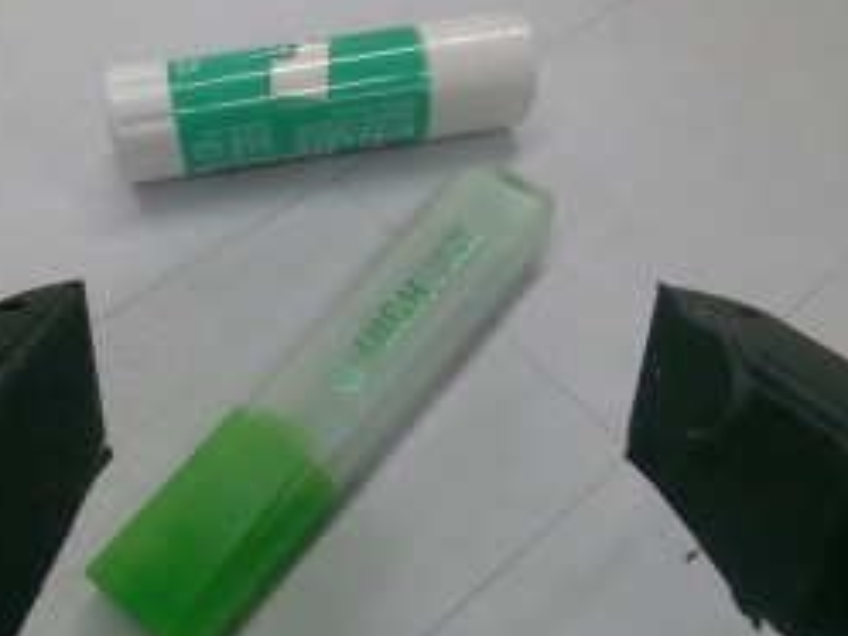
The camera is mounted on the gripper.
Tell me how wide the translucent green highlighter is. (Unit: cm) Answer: 2.4 cm
